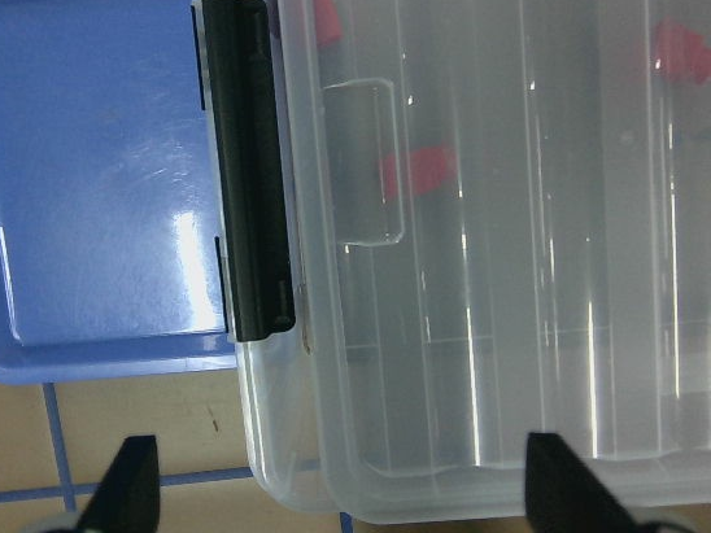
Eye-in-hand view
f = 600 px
Input: Up or down, in the image from the gripper's camera, to point the fingers at the latch at x=251, y=170?
Output: In my own camera frame, to point at the latch at x=251, y=170 I have to go up.
Input: Do we move right or left to line up with the latch at x=251, y=170?
Output: To bring the tool in line with the latch at x=251, y=170, nudge it left.
Input: The latch at x=251, y=170: how far in front of the fingers, along the direction the hand points?
Output: The approach-axis offset between the TCP and the latch at x=251, y=170 is 15.8 cm.
